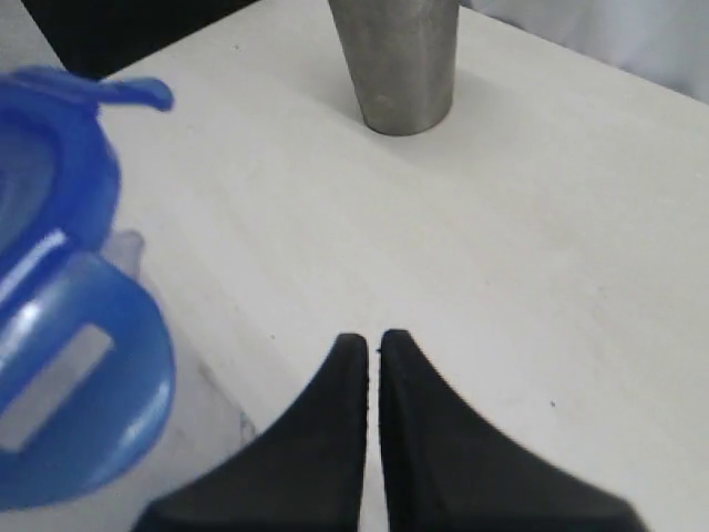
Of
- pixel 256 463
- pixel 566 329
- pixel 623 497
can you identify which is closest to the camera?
pixel 256 463

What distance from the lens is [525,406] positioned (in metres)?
0.226

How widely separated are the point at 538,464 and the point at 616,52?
1.147ft

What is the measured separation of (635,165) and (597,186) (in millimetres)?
27

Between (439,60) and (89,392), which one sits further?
(439,60)

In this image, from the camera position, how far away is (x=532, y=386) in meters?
0.231

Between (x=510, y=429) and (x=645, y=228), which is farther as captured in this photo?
(x=645, y=228)

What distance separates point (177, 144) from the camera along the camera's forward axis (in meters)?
0.380

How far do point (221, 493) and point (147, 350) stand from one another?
0.092 feet

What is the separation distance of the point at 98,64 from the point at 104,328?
0.538 m

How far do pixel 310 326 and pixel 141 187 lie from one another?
166 millimetres

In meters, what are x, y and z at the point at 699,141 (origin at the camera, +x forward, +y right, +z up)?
(0.308, 0.193, 0.058)

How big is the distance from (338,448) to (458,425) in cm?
1.8

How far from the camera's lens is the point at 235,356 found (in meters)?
0.264

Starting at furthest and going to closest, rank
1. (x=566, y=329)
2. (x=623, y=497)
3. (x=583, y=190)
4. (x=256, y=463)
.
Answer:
1. (x=583, y=190)
2. (x=566, y=329)
3. (x=623, y=497)
4. (x=256, y=463)

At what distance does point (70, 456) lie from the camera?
0.072 m

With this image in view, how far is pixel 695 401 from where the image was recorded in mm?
219

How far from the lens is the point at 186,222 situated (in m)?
0.329

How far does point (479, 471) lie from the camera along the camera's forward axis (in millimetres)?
64

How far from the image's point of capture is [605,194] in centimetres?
29.1

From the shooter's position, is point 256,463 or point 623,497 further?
point 623,497

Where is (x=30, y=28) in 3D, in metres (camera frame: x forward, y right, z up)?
(0.538, -0.315, 0.211)

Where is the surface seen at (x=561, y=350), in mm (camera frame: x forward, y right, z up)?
(239, 90, -46)
